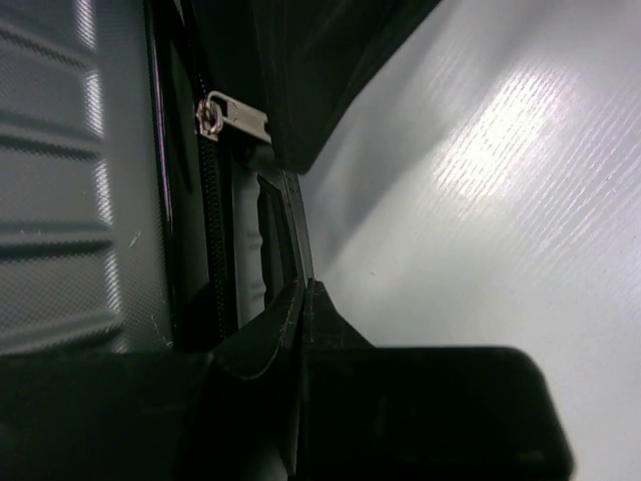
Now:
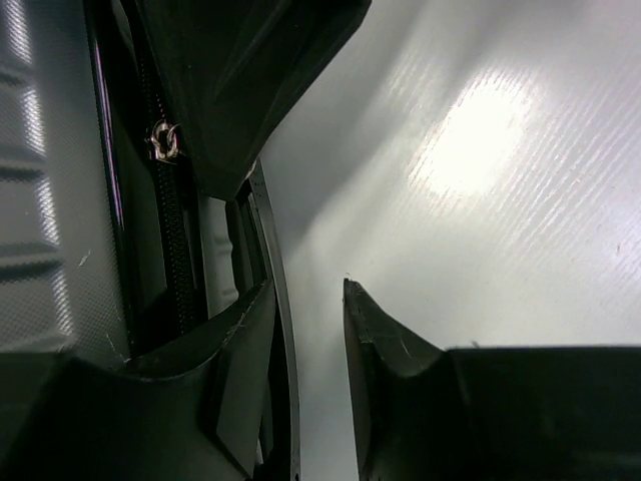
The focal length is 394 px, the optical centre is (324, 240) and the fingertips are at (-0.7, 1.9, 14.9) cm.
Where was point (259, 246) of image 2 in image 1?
[291, 241]
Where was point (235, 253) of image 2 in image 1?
[265, 247]
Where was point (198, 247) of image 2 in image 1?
[231, 237]
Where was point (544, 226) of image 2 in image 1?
[576, 236]
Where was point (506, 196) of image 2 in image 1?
[537, 203]
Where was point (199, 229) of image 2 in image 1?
[233, 221]
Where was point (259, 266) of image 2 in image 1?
[290, 262]
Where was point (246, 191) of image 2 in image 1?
[281, 185]
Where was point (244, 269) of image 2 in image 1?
[273, 263]
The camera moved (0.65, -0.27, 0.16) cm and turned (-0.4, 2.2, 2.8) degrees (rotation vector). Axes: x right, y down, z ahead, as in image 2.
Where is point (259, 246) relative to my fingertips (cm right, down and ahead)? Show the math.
Match in image 1: (291, 241)
Lens distortion: small
Without the rotation = (291, 241) rotated by (0.4, -2.2, -2.8) degrees = (276, 240)
Disparity in x = 276 - 259 = 17 px
Pixels from centre = 276 - 324 = -48 px
Depth = (focal length * move right - pixels from centre * move ahead) / disparity = (394 * 0.65 - (-48) * 0.16) / 17 = (256.1 - (-7.68)) / 17 = 263.78 / 17 = 15.5 cm
Right of the camera = (x - centre x) * depth / focal length = (259 - 324) * 15.5 / 394 = -2.6 cm
Down from the camera = (y - centre y) * depth / focal length = (246 - 240) * 15.5 / 394 = 0.2 cm
Offset = (right, down, depth) - fingertips = (-2.6, 0.2, 15.5) - (-0.7, 1.9, 14.9) = (-1.9, -1.7, 0.6) cm
Between the fingers? no
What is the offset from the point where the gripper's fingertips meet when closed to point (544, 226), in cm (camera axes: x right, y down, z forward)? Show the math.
Match in image 1: (576, 236)
Lens distortion: small, but the parallax is too slight for a reliable depth
Depth by eye ~ 20.2 cm
Right of the camera = (x - centre x) * depth / focal length = (544 - 324) * 20.2 / 394 = 11.3 cm
Down from the camera = (y - centre y) * depth / focal length = (226 - 240) * 20.2 / 394 = -0.7 cm
Offset = (right, down, depth) - fingertips = (11.3, -0.7, 20.2) - (-0.7, 1.9, 14.9) = (12.0, -2.6, 5.3) cm
Between the fingers? no
